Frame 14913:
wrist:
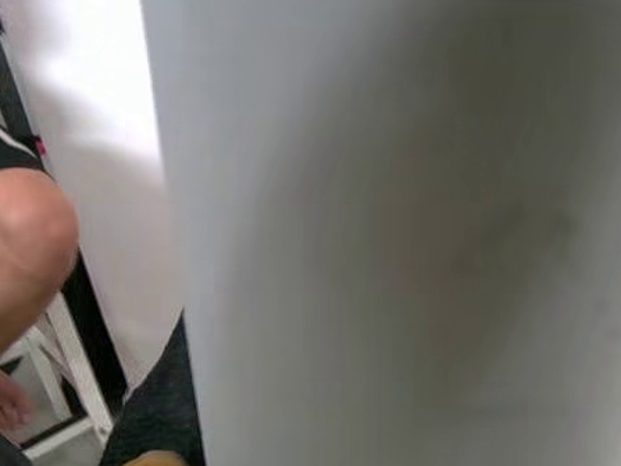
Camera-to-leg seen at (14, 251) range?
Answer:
approximately 0.743 m
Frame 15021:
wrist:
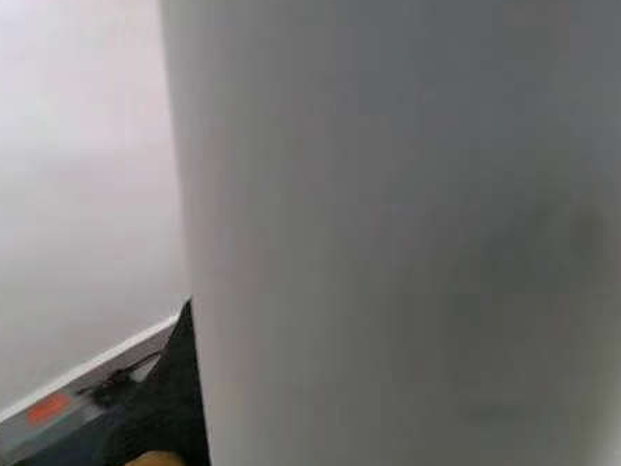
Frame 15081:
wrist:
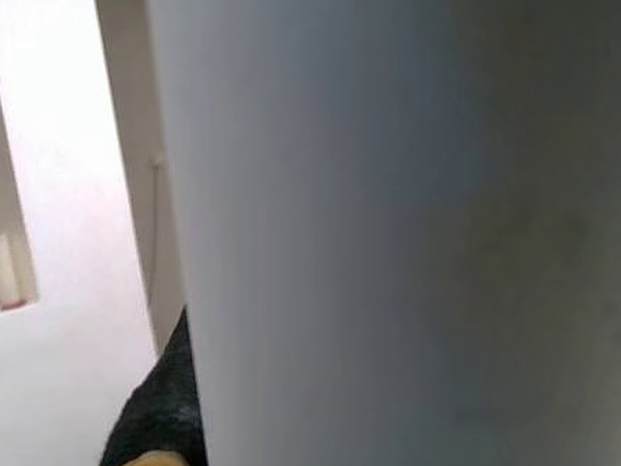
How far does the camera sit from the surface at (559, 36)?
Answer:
approximately 0.045 m
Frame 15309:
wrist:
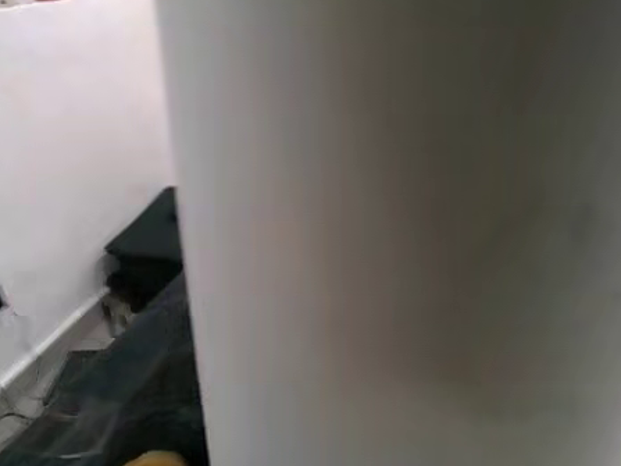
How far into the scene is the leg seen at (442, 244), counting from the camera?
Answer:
approximately 0.050 m
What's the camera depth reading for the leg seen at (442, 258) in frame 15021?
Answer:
approximately 0.050 m
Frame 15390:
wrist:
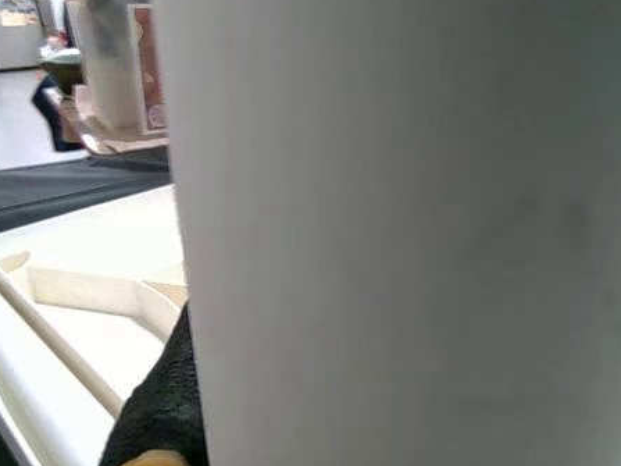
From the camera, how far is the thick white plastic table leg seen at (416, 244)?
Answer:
approximately 0.052 m
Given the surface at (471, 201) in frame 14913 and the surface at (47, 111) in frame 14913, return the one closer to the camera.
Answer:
the surface at (471, 201) in frame 14913
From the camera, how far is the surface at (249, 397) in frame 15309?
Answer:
approximately 0.063 m
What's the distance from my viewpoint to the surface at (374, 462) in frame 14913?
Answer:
approximately 0.060 m
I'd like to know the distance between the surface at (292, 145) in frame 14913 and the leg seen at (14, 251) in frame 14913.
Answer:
approximately 0.797 m
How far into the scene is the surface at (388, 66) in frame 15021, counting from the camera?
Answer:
approximately 0.046 m
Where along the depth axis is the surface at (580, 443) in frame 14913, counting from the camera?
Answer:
approximately 0.061 m
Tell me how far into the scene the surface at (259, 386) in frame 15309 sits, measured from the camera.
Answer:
approximately 0.062 m
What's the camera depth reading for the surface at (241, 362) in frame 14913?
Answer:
approximately 0.062 m
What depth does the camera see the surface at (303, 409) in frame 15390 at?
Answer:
approximately 0.061 m
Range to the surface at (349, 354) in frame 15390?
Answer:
approximately 0.057 m
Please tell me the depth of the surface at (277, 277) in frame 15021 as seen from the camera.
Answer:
approximately 0.056 m
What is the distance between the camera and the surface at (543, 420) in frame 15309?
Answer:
approximately 0.058 m
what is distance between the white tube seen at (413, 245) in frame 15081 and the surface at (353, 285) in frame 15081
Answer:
approximately 0.007 m
